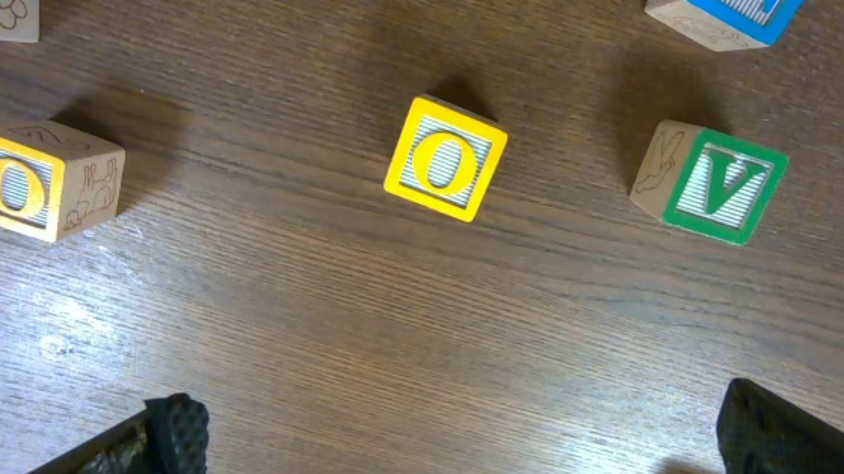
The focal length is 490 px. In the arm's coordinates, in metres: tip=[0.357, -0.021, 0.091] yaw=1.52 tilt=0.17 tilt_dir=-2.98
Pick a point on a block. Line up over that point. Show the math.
Block: pixel (43, 169)
Going straight down, the gripper lands at: (454, 257)
Offset right in the picture ≈ -0.129 m
Offset up in the picture ≈ 0.037 m
Picture right, in the arm's axes = (cos(yaw), sin(yaw)) = (cos(1.52), sin(1.52)) = (0.051, 0.999)
Picture up, in the arm's axes = (-sin(yaw), cos(yaw)) = (-0.999, 0.051)
Move = offset right × picture right + offset up × picture up = -0.129 × (0.051, 0.999) + 0.037 × (-0.999, 0.051) = (-0.044, -0.127) m
New position = tip + move = (0.357, -0.021) + (-0.044, -0.127) = (0.313, -0.148) m
Distance to move = √((-0.044)² + (-0.127)²) = 0.134 m
Lined up already (within 0.02 m)? 0.134 ≥ 0.02, so no
